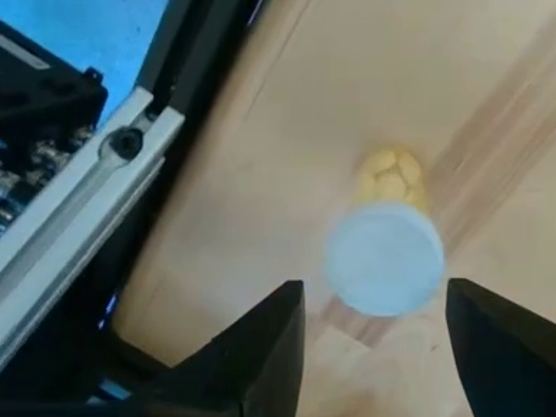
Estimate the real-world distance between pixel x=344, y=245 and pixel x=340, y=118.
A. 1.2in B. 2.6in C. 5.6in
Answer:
B.
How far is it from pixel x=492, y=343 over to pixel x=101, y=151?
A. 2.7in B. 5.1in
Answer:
B.
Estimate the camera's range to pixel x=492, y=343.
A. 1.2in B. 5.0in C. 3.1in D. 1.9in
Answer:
C.
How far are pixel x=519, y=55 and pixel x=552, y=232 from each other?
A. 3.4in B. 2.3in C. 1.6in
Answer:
B.
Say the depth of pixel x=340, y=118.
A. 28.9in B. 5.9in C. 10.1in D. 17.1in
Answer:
B.
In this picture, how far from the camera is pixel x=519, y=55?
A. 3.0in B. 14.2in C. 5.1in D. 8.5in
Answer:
C.
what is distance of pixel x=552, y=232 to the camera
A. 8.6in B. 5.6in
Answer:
B.
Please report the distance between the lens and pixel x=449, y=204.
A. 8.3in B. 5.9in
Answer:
B.
